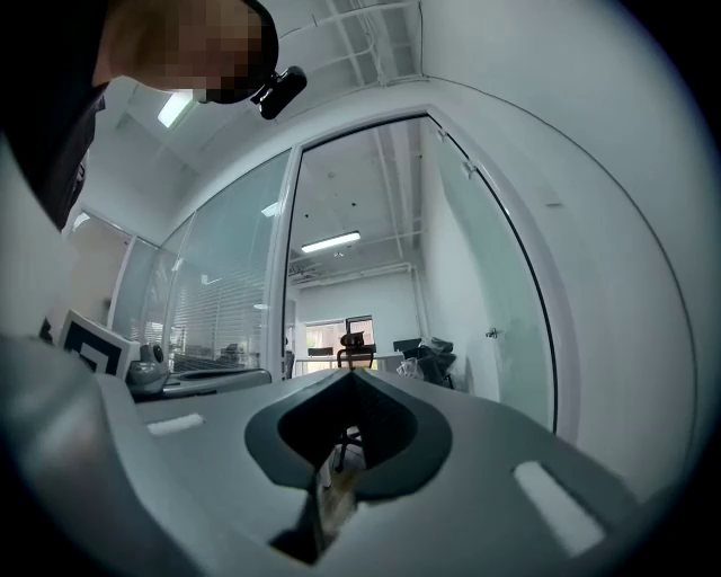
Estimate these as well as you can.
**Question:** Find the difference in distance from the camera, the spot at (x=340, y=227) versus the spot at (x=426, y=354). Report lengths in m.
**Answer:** 1.52 metres

